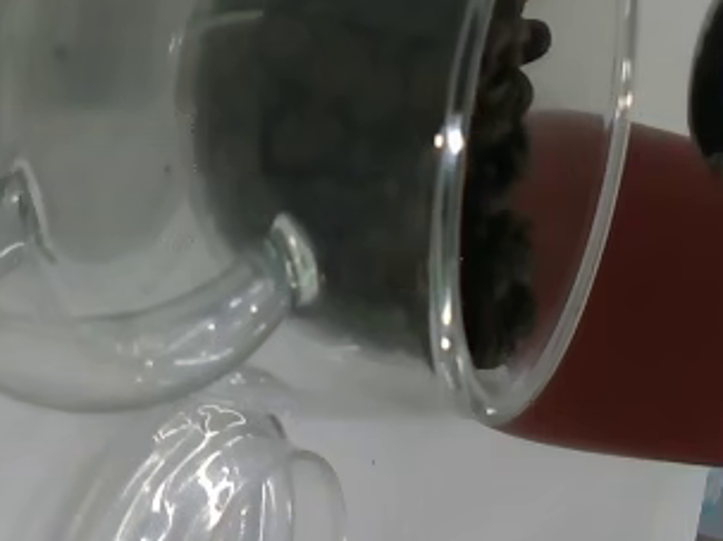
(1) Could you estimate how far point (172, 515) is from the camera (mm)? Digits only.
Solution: 302
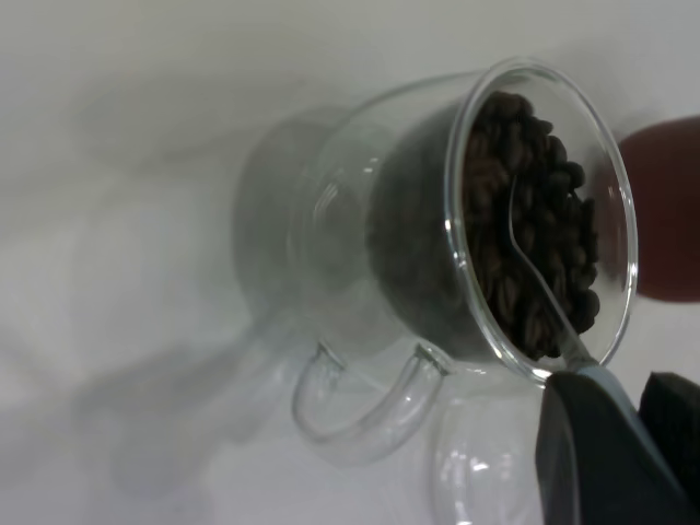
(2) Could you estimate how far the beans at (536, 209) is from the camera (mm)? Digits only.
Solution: 187
